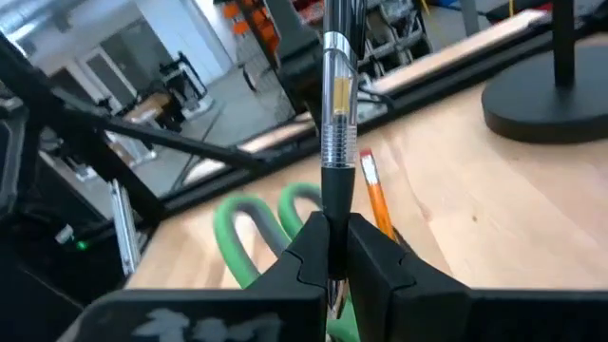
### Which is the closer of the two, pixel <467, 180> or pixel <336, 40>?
pixel <336, 40>

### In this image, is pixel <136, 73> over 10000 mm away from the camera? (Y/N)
N

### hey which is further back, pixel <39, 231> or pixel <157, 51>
pixel <157, 51>

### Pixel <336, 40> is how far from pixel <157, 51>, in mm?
5521 mm

